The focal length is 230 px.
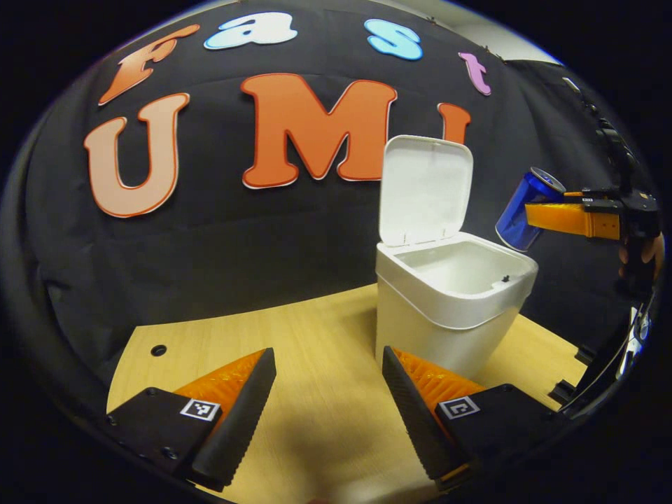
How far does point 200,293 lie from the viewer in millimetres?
482

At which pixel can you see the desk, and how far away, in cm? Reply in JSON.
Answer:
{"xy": [313, 350], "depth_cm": 47.6}

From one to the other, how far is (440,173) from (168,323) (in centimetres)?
76.8

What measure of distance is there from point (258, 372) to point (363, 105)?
22.75 inches

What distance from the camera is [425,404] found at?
0.233 ft

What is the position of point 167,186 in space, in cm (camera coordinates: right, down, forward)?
(-33.8, -15.4, 34.1)

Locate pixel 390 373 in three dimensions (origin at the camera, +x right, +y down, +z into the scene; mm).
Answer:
(35, 88, 121)

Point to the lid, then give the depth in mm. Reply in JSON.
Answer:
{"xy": [426, 188], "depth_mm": 337}

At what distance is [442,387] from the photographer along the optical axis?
8.4 centimetres

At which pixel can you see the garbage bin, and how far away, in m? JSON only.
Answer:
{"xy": [449, 302], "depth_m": 0.205}

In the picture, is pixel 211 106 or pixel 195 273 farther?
pixel 195 273

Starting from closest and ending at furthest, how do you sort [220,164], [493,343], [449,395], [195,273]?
[449,395] < [493,343] < [220,164] < [195,273]

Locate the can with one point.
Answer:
(516,217)

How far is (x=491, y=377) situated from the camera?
0.33 meters

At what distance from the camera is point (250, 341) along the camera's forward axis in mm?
488

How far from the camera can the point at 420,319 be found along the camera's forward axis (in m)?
0.25

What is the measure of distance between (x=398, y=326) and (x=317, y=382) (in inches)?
9.19

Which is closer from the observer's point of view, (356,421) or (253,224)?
(356,421)

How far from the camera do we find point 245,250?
0.48 metres

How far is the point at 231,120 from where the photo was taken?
0.34 meters

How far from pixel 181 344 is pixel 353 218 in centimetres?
59.0
